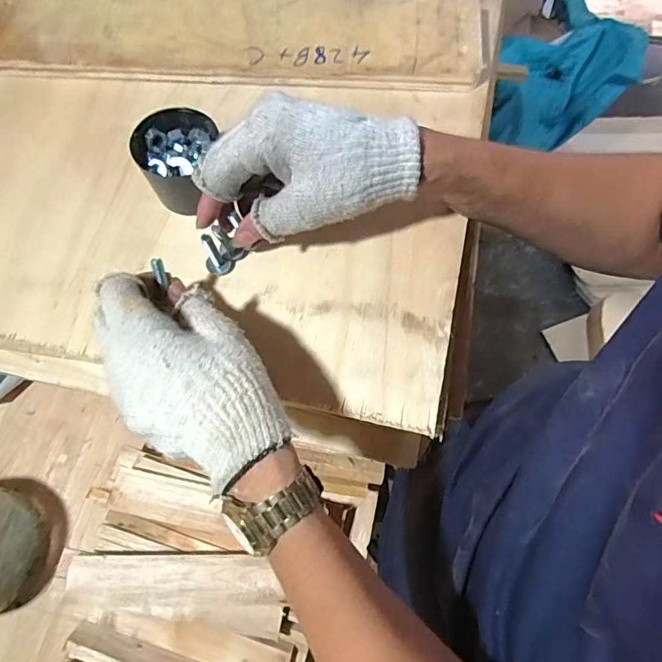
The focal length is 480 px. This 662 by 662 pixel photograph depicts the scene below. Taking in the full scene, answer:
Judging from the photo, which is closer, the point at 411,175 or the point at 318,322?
the point at 411,175

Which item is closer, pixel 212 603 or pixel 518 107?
pixel 212 603

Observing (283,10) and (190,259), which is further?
(283,10)

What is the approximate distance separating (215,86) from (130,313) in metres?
0.250

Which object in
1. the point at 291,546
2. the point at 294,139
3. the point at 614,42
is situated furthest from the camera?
the point at 614,42

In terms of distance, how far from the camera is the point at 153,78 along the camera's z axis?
412 mm

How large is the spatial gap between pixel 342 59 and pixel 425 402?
0.290 metres

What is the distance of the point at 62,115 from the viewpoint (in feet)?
1.344

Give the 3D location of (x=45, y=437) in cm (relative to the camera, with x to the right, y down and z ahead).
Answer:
(-36.8, 13.7, 62.4)

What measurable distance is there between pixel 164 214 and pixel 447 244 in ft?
0.724

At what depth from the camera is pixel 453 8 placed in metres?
0.419

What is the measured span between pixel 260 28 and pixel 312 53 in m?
0.054

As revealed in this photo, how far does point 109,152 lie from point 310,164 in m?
0.207

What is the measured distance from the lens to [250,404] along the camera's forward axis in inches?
10.05

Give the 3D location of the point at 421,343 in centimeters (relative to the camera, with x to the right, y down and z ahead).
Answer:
(6.3, 0.9, 34.0)

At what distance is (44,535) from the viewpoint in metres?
0.588

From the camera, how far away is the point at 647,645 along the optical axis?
0.202m

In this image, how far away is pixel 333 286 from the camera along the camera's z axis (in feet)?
1.167

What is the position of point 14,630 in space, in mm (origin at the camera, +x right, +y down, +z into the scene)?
(-355, 336, 545)

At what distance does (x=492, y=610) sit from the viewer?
1.021 feet

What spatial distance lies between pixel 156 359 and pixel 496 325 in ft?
4.189

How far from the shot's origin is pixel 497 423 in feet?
1.252

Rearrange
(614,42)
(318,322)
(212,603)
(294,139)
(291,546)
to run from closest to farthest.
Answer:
(291,546), (294,139), (318,322), (212,603), (614,42)
